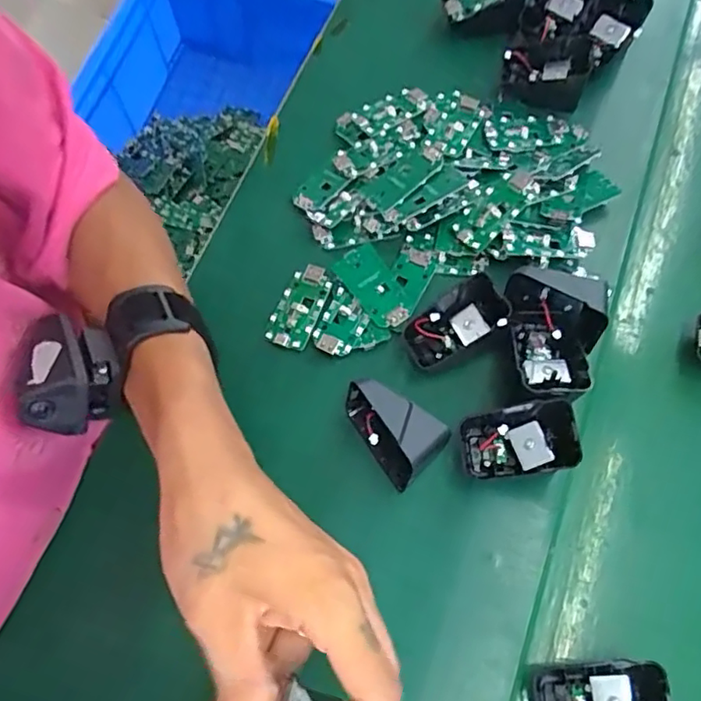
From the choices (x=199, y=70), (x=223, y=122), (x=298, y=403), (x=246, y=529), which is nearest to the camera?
(x=246, y=529)

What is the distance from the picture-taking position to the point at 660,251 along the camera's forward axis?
444 mm

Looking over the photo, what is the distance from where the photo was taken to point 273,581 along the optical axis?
0.722ft

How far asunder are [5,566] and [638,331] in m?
0.43

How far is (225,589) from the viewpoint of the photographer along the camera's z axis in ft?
0.73

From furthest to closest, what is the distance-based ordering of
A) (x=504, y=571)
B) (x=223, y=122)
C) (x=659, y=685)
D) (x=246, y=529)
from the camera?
(x=223, y=122), (x=504, y=571), (x=659, y=685), (x=246, y=529)

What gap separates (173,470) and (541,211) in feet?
1.05

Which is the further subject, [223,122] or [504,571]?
[223,122]

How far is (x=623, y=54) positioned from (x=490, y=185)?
0.592 feet

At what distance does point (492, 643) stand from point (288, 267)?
0.29 m

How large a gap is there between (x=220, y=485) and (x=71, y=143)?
213mm

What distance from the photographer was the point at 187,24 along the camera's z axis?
3.520ft

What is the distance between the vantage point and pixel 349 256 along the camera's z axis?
42.7cm

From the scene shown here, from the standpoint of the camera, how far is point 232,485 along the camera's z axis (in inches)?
9.45

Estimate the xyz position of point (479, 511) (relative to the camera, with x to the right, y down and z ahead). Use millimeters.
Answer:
(80, 101, 351)

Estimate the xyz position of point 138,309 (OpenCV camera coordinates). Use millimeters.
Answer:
(-103, -18, 303)

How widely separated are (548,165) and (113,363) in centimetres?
33.5

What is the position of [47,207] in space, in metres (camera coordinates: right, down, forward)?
(-0.141, -0.065, 0.301)

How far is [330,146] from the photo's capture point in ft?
1.61

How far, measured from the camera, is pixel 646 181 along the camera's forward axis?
455mm

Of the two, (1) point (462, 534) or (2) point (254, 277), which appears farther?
(2) point (254, 277)

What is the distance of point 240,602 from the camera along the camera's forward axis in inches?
8.78
